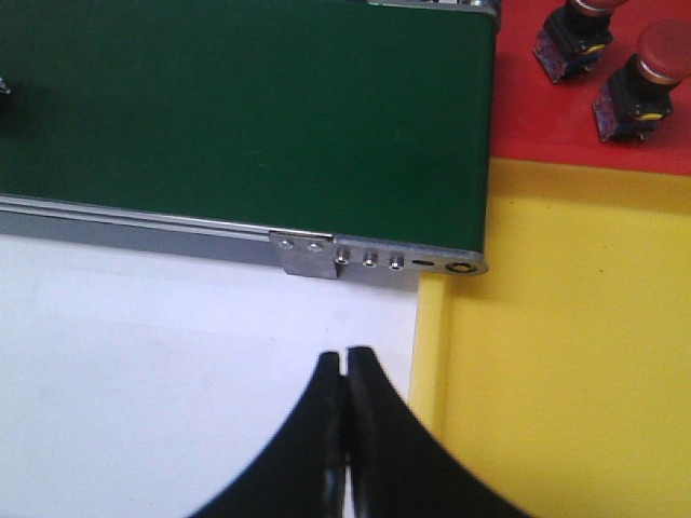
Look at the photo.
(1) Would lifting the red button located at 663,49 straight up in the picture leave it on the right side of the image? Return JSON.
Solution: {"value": "yes"}
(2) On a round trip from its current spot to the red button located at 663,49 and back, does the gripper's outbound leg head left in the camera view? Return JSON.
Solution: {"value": "no"}
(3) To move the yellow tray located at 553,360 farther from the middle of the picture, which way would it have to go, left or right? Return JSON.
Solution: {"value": "right"}
